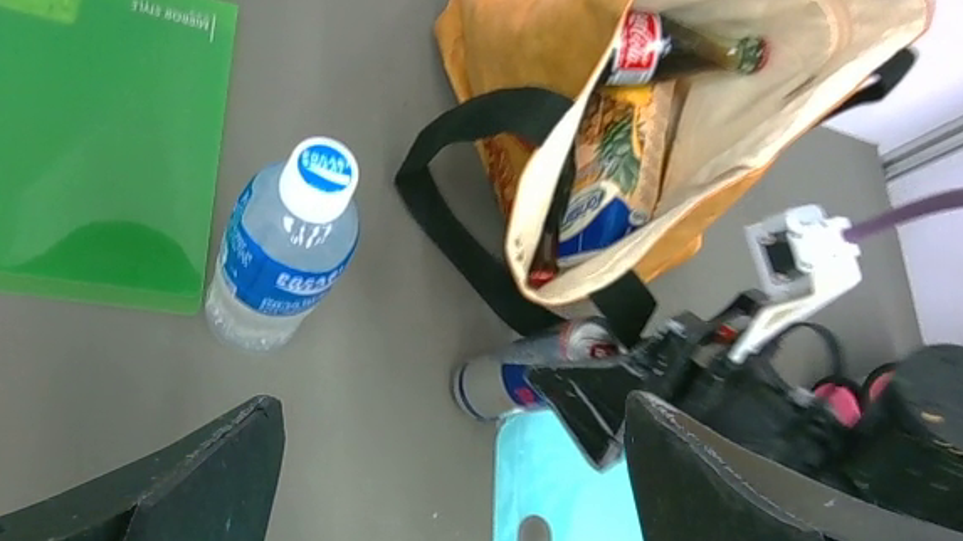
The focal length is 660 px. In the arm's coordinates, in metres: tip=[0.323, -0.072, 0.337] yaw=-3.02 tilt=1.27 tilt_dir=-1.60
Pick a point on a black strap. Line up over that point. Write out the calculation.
Black strap: at (523, 111)
Going straight down, the gripper lands at: (242, 513)
Offset right in the image ≈ 0.103 m
Offset up in the image ≈ 0.208 m
Image right, in the arm's axes = (cos(yaw), sin(yaw)) = (cos(-3.02), sin(-3.02)) = (-0.993, -0.121)
Image up, in the arm's axes = (-sin(yaw), cos(yaw)) = (0.121, -0.993)
Move = offset right * image right + offset up * image up = 0.103 * (-0.993, -0.121) + 0.208 * (0.121, -0.993) = (-0.077, -0.219) m
Target = tip + move = (0.323, -0.072) + (-0.077, -0.219) = (0.246, -0.291) m
Distance to move = sqrt((-0.077)^2 + (-0.219)^2) = 0.232 m
Lined up already (within 0.02 m)? 0.232 >= 0.02, so no
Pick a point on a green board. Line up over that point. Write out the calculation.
Green board: at (66, 79)
Going straight down, the gripper lands at: (242, 513)
Offset right in the image ≈ -0.152 m
Offset up in the image ≈ 0.276 m
Image right, in the arm's axes = (cos(yaw), sin(yaw)) = (cos(-3.02), sin(-3.02)) = (-0.993, -0.121)
Image up, in the arm's axes = (-sin(yaw), cos(yaw)) = (0.121, -0.993)
Move = offset right * image right + offset up * image up = -0.152 * (-0.993, -0.121) + 0.276 * (0.121, -0.993) = (0.184, -0.256) m
Target = tip + move = (0.323, -0.072) + (0.184, -0.256) = (0.507, -0.328) m
Distance to move = sqrt(0.184^2 + (-0.256)^2) = 0.315 m
Lined up already (within 0.02 m)? 0.315 >= 0.02, so no
